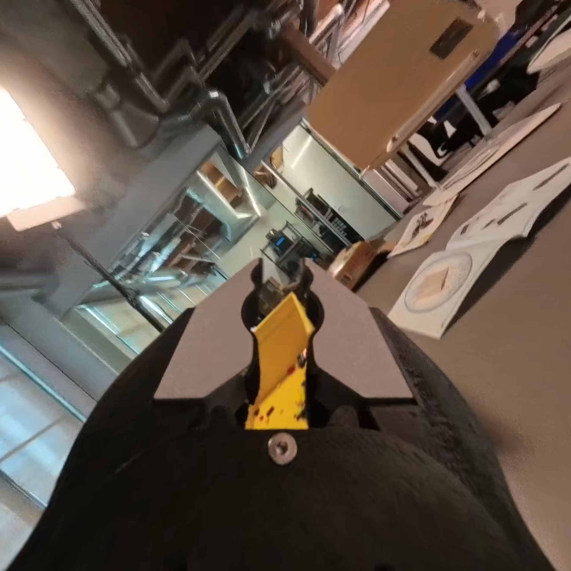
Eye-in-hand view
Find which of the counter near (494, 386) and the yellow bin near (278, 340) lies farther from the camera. The yellow bin
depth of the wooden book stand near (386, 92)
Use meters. 0.515 m
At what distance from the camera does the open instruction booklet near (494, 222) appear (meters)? 0.273 m
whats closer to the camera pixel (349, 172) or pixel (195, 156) Pixel (195, 156)
